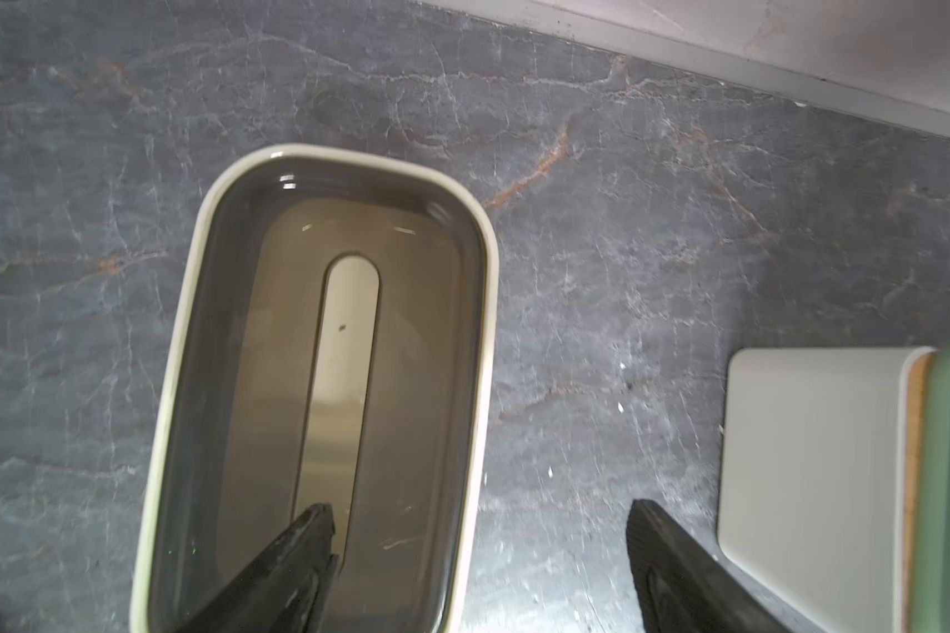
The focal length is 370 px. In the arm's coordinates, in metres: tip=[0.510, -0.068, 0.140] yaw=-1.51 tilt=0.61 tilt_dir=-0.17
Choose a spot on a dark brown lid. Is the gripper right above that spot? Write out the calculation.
Dark brown lid: pixel (321, 402)
Going straight down, the gripper lands at: (463, 470)
Error right in the picture ≈ -0.054 m
Error up in the picture ≈ 0.026 m
Picture right, in the arm's axes = (cos(yaw), sin(yaw)) = (cos(-1.51), sin(-1.51)) = (0.061, -0.998)
Picture up, in the arm's axes = (-sin(yaw), cos(yaw)) = (0.998, 0.061)
Move = error right × picture right + error up × picture up = -0.054 × (0.061, -0.998) + 0.026 × (0.998, 0.061) = (0.023, 0.055) m
Target = tip + move = (0.510, -0.068) + (0.023, 0.055) = (0.533, -0.013) m
Length of the move = √(0.023² + 0.055²) = 0.060 m
Lined up (within 0.02 m)? 0.060 ≥ 0.02, so no
